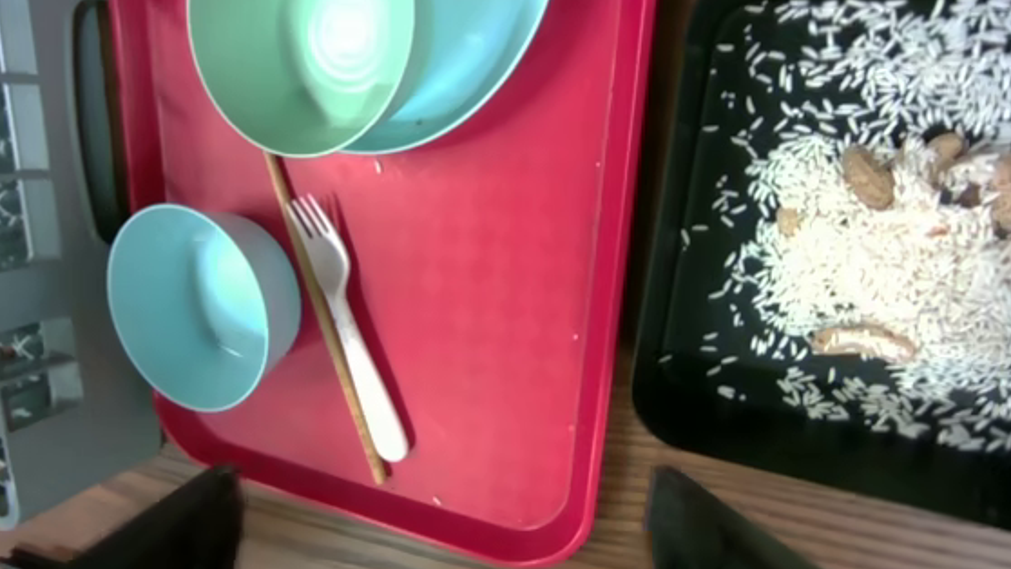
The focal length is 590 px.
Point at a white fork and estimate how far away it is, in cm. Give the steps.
Position in the image: (323, 241)
Edge pixels: (304, 195), (400, 459)
Size in the image = √((400 - 304)² + (459 - 195)²) = 281 px
Real size ≈ 16.0 cm
Depth = focal length × real size / size in the image = 590 × 16.0 / 281 = 33.6 cm
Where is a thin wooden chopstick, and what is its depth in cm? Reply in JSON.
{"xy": [346, 386], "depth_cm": 34.1}
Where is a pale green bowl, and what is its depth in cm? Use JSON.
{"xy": [298, 13], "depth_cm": 30.1}
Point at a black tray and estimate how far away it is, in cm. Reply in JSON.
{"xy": [758, 433], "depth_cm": 25.3}
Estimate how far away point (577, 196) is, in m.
0.271
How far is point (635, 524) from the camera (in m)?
0.300
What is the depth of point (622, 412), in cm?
28.8
